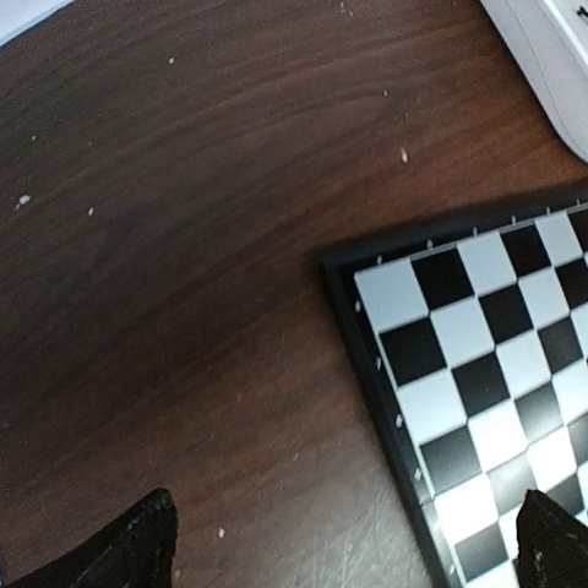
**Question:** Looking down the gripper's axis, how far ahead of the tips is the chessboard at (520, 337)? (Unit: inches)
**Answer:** Something like 5.4 inches.

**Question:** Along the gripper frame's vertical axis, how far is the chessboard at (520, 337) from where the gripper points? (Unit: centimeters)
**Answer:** Move 2.4 centimeters down.

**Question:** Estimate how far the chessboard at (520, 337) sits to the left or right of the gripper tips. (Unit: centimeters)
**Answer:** 10.1 centimeters right, roughly.

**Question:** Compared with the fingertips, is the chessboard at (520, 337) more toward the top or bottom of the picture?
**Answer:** The chessboard at (520, 337) is closer to the top edge than the fingertips.

